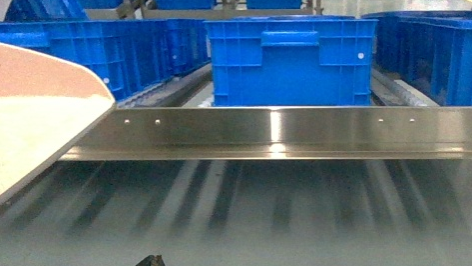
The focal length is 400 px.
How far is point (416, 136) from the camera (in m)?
0.740
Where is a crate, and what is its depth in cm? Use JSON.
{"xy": [291, 60], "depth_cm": 73.3}
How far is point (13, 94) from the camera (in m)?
0.335
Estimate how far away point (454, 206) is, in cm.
106.7
